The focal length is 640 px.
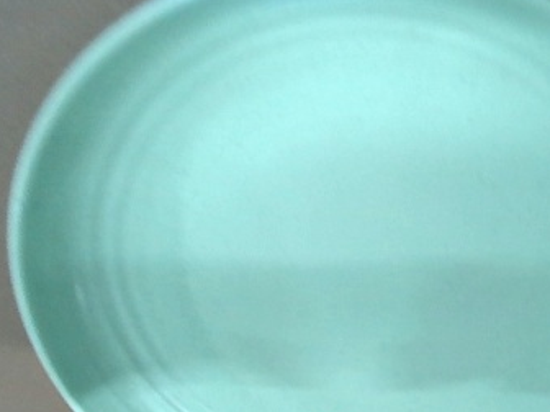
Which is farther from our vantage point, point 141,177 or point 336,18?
point 141,177

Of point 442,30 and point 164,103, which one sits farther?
point 164,103

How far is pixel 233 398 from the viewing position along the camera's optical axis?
0.738 ft

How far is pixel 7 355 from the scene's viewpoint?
0.805 ft

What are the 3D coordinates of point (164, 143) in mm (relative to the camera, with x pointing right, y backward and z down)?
(-30, -187, -17)

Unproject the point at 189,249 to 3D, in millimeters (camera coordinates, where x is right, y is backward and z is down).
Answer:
(-26, -203, 14)

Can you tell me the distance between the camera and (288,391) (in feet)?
0.721

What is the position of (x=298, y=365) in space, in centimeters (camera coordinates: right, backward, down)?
(0.8, -21.4, 5.5)

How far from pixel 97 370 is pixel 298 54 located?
4.78 inches

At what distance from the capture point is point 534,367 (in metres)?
0.196

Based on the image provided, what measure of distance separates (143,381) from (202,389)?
0.066 ft

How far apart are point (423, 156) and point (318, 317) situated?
2.54 inches

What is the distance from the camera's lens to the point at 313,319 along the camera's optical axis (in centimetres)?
20.5

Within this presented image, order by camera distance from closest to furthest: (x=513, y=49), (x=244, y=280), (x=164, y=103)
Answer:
1. (x=513, y=49)
2. (x=164, y=103)
3. (x=244, y=280)

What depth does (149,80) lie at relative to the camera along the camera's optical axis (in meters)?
0.172

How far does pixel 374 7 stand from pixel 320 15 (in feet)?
0.044

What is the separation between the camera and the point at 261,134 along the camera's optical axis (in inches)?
7.16

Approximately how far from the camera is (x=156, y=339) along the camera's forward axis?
0.717 feet

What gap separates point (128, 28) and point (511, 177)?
0.104 metres

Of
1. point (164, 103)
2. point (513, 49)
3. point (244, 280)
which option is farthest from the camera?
point (244, 280)

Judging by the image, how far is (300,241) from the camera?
0.194 meters

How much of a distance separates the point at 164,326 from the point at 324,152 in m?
0.083

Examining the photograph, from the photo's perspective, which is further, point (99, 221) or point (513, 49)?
point (99, 221)
